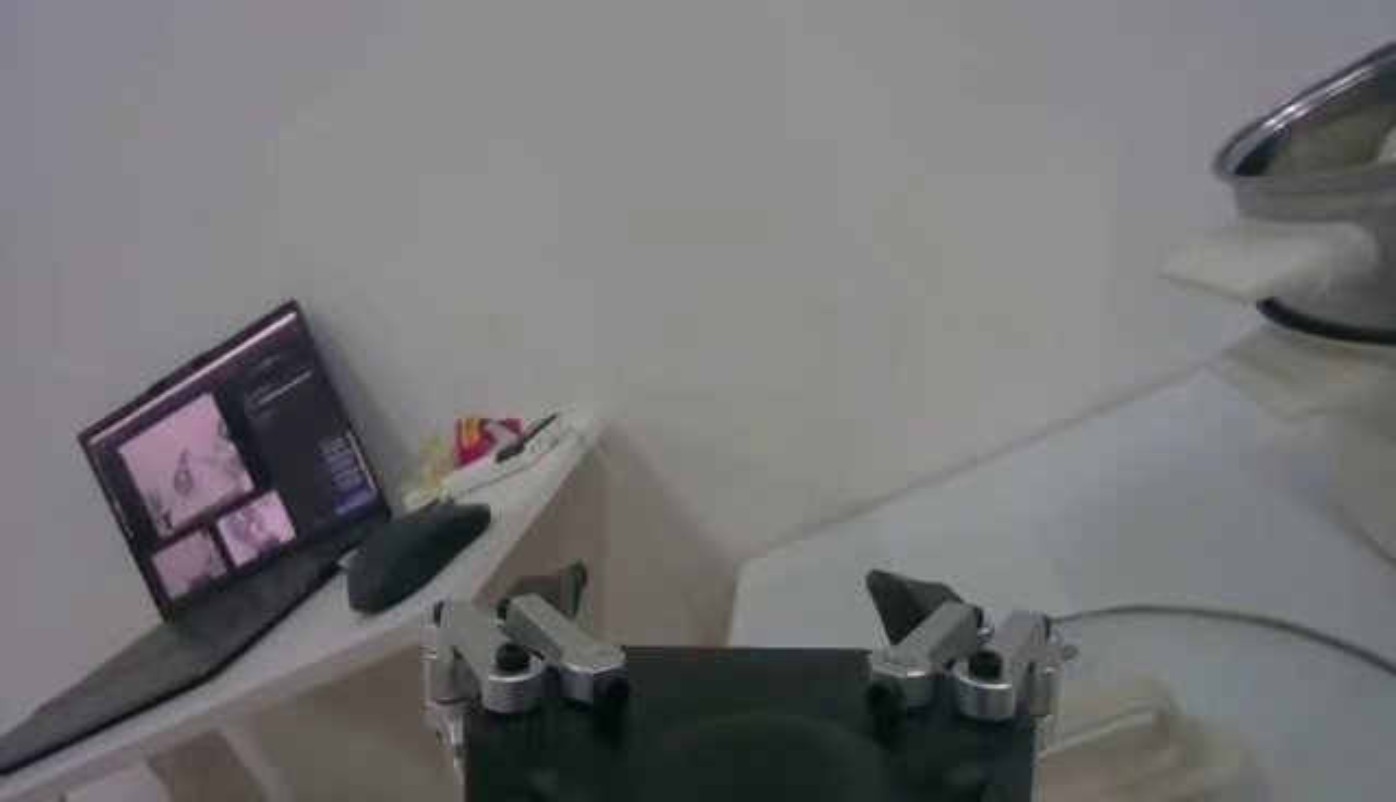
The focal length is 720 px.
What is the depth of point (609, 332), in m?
0.701
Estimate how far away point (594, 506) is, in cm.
75.4
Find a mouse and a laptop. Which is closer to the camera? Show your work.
Mouse: at (408, 550), depth ≈ 46.4 cm
Laptop: at (230, 463), depth ≈ 78.0 cm
Compare the depths: 46.4 < 78.0
Closer: mouse
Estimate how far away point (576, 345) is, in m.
0.711
